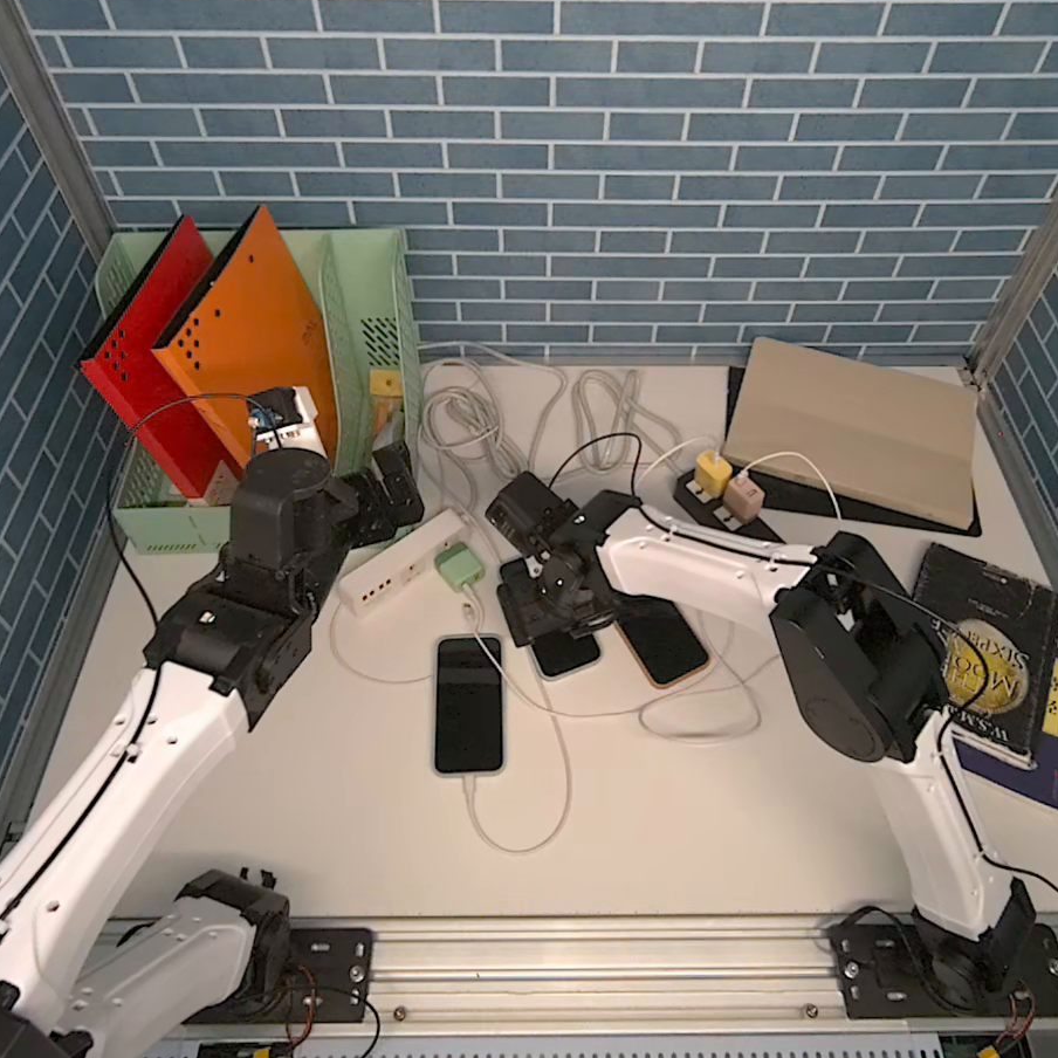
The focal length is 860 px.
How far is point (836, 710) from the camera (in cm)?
56.2
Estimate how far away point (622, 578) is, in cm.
70.0
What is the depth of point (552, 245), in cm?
112.0
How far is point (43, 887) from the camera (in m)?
0.42
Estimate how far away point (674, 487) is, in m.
1.08
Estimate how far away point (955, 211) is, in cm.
108.5
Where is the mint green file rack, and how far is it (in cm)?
(128, 256), 100.3 cm
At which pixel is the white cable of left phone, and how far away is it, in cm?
(556, 721), 90.5 cm
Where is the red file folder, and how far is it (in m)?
(122, 357), 0.842 m
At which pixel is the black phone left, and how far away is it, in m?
(468, 682), 0.916 m
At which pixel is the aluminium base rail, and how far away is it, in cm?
(437, 980), 76.5 cm
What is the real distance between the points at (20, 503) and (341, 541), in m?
0.49
